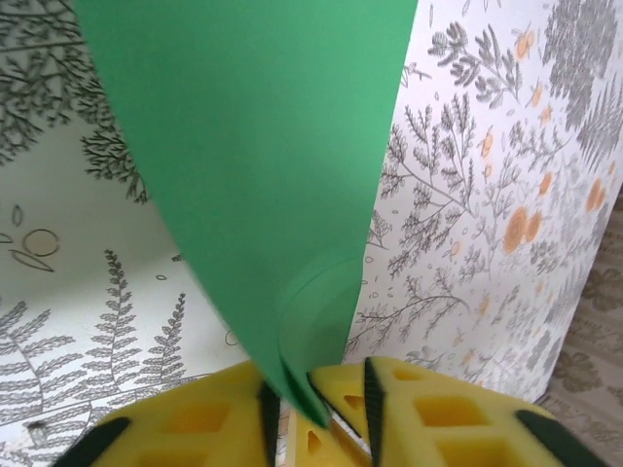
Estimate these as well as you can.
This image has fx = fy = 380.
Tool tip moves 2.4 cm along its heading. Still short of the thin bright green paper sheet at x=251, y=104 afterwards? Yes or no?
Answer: yes
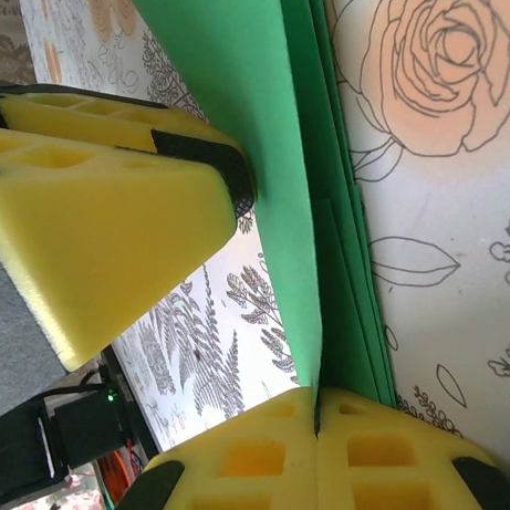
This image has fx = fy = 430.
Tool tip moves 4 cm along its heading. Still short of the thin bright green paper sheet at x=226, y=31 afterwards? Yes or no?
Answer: no
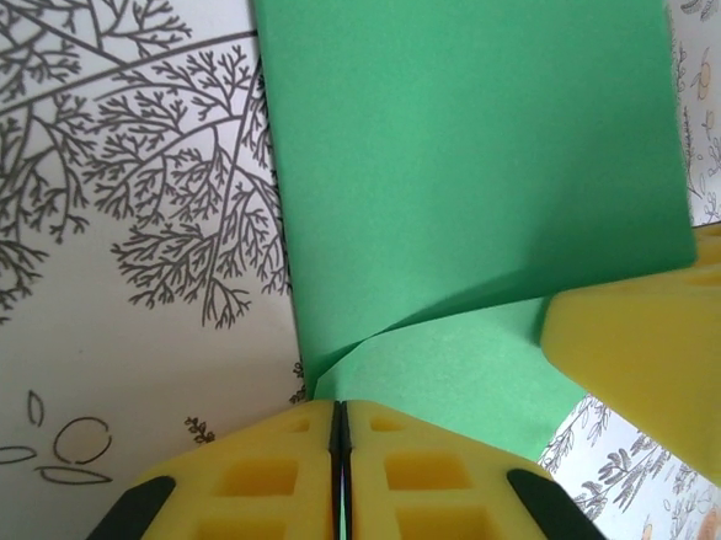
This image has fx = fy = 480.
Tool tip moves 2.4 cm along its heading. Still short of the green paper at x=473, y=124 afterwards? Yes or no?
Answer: yes
